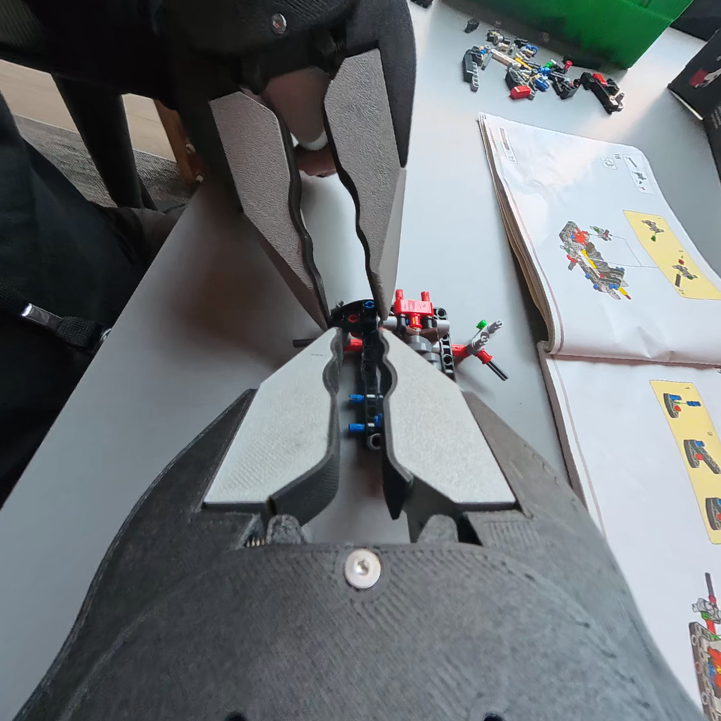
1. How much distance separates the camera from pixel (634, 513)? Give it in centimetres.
17.5
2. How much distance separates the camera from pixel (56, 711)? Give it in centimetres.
3.9
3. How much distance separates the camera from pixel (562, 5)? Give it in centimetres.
37.9
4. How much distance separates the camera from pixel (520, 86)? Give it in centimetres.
33.4
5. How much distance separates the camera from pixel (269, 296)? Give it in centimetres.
18.9
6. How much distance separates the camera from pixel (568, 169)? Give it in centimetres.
29.6
